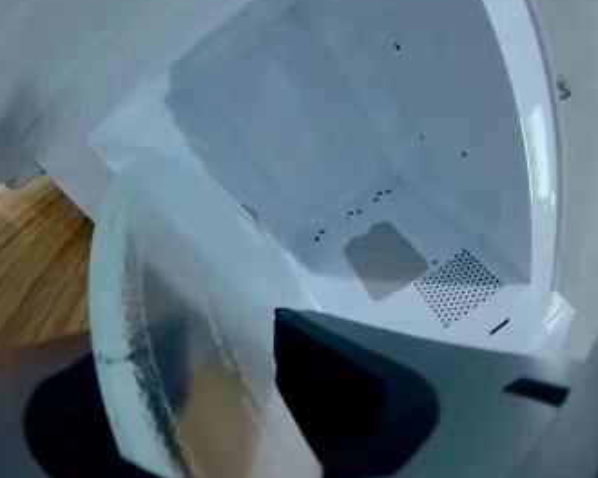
**Between point 345,66 and point 252,169, what's closest to the camera?**
Point 345,66

**Between point 430,248 and point 109,151, what's closest to the camera?**
Point 109,151

**What's the depth of point 44,306 in this frame?**
3.1 in

**How much distance separates the camera from point 98,133?**
3.3 in

**Does point 292,319 fall at a range of less than 2 in from the camera?**
No

**What's the distance between point 44,306 and point 430,248?**
12.8 in

**how far apart point 252,169 and point 109,151**
10.7 in

